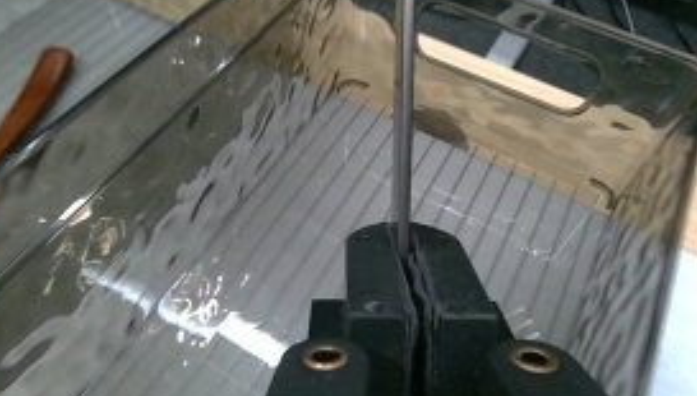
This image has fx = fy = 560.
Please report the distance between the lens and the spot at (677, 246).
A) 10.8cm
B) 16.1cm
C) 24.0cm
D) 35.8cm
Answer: B)
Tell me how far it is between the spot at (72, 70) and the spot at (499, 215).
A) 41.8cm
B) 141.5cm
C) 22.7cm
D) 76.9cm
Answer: C)
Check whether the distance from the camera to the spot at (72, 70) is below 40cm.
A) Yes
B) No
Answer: A)
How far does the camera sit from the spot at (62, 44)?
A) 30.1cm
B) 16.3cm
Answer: A)
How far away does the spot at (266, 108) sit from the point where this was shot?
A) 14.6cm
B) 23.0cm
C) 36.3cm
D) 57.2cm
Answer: B)
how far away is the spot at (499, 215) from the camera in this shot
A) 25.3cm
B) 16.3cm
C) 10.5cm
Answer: A)
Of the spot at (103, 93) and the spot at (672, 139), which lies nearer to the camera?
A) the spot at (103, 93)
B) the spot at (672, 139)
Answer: A)
